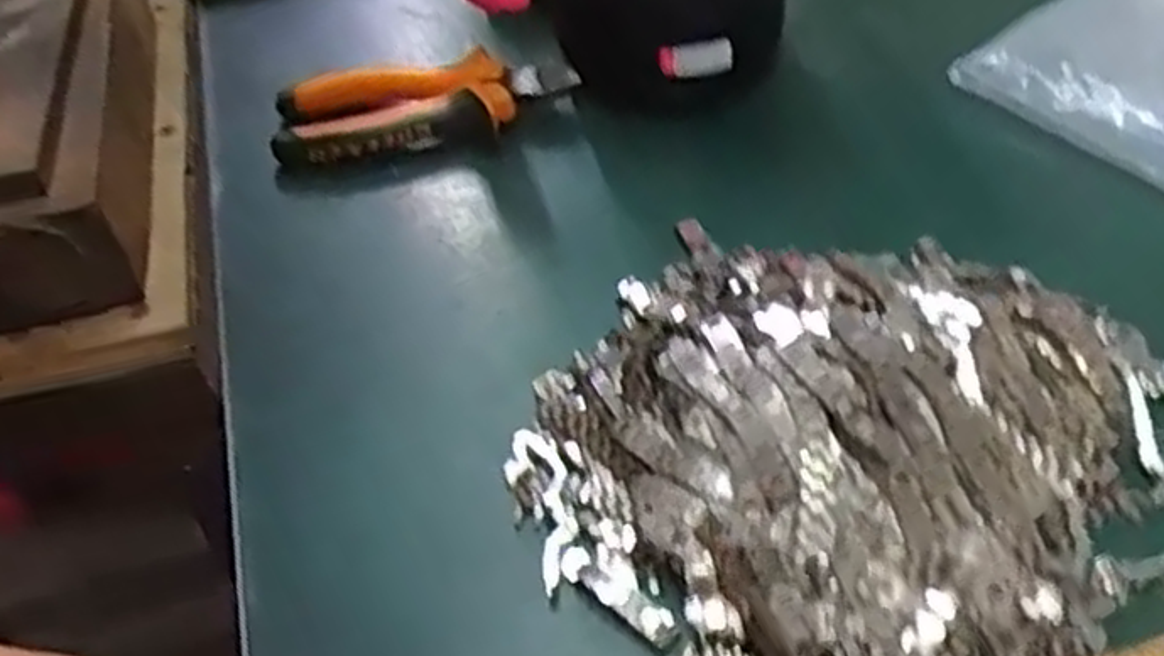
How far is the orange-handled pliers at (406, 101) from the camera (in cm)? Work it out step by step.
Edge pixels: (276, 131), (580, 83)
Actual size parallel to the image plane ≈ 15.7 cm
Size in pixels = √((580 - 276)² + (131 - 83)²) = 308 px
Focal length ≈ 1170 px
Distance from the camera = focal length × actual size / size in pixels = 1170 × 15.7 / 308 = 59.6 cm
